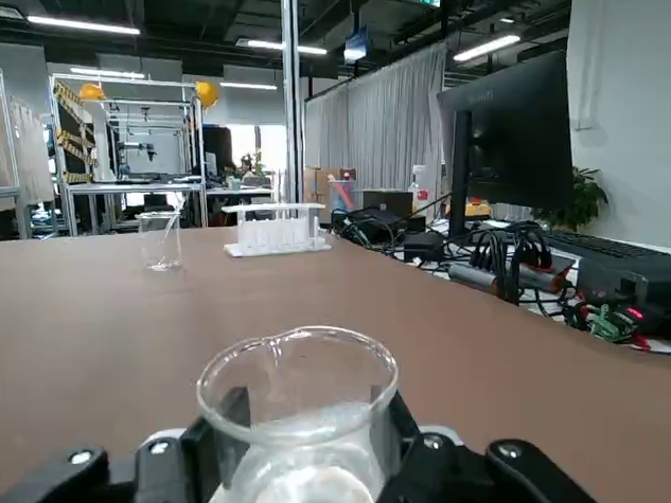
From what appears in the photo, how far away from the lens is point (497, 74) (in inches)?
37.90

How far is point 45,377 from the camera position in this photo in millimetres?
347

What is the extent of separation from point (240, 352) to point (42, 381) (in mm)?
303

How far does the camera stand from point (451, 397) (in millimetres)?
313

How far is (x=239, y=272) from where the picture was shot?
2.343ft

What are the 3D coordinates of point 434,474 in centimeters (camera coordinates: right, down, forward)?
(2.2, 4.9, 8.9)

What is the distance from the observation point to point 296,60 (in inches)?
49.58

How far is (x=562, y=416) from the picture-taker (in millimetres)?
288

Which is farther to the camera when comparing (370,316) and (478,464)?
(370,316)

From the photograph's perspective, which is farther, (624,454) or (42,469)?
(624,454)

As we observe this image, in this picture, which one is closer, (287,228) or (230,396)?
(230,396)

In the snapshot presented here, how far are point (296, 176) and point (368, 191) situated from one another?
0.234 metres

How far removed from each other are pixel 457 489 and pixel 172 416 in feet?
0.823

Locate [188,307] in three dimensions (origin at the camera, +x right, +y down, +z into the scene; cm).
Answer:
(-19.0, 7.2, 52.8)

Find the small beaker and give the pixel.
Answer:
[297, 406]

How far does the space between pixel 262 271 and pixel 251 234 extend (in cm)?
16.3

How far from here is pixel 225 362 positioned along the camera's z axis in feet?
0.440

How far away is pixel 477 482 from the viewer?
9.6cm
